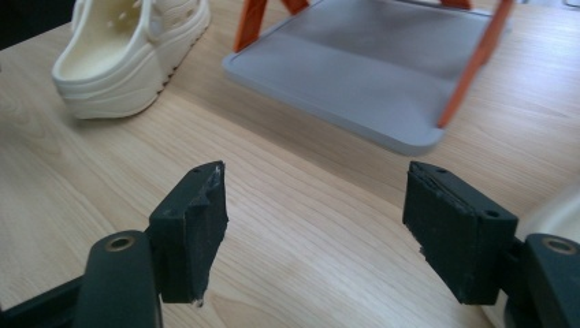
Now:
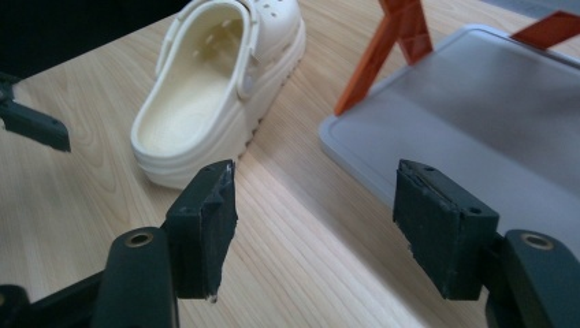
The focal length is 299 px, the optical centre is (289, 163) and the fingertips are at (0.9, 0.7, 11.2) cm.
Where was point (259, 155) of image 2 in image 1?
[175, 90]
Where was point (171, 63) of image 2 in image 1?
[85, 21]
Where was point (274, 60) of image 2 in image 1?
[180, 21]
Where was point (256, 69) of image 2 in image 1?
[160, 18]
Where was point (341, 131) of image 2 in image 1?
[242, 63]
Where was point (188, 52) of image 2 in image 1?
[100, 20]
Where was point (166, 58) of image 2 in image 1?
[80, 17]
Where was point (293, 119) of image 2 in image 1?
[203, 64]
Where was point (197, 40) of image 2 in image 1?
[108, 10]
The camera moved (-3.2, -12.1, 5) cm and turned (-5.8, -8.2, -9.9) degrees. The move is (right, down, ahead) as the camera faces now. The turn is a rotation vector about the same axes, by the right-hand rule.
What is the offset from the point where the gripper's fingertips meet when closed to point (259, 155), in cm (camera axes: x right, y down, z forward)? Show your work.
In image 1: (175, 90)
Lens distortion: small
With the camera's turn undone = (175, 90) rotated by (5.8, 8.2, 9.9) degrees = (235, 46)
Disparity in y = 46 - 155 = -109 px
Pixels from centre = 46 - 163 = -117 px
Depth = (focal length · move down - pixels from centre · move ahead) / disparity = (299 · (-12.1) - (-117) · 5) / (-109) = (-3617.9 - (-585)) / (-109) = -3032.9 / (-109) = 27.8 cm
Right of the camera = (x - centre x) · depth / focal length = (259 - 289) · 27.8 / 299 = -2.8 cm
Down from the camera = (y - centre y) · depth / focal length = (155 - 163) · 27.8 / 299 = -0.7 cm
From the fingertips = (right, down, depth) - fingertips = (-2.8, -0.7, 27.8) - (0.9, 0.7, 11.2) = (-3.7, -1.4, 16.6) cm
Between the fingers? no
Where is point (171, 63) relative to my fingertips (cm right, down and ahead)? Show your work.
In image 1: (85, 21)
Lens distortion: small
With the camera's turn undone = (85, 21) rotated by (5.8, 8.2, 9.9) degrees = (161, -34)
Disparity in y = -34 - 63 = -97 px
Pixels from centre = -34 - 163 = -197 px
Depth = (focal length · move down - pixels from centre · move ahead) / disparity = (299 · (-12.1) - (-197) · 5) / (-97) = (-3617.9 - (-985)) / (-97) = -2632.9 / (-97) = 27.1 cm
Right of the camera = (x - centre x) · depth / focal length = (171 - 289) · 27.1 / 299 = -10.7 cm
Down from the camera = (y - centre y) · depth / focal length = (63 - 163) · 27.1 / 299 = -9.1 cm
From the fingertips = (right, down, depth) - fingertips = (-10.7, -9.1, 27.1) - (0.9, 0.7, 11.2) = (-11.6, -9.8, 15.9) cm
Between the fingers? no
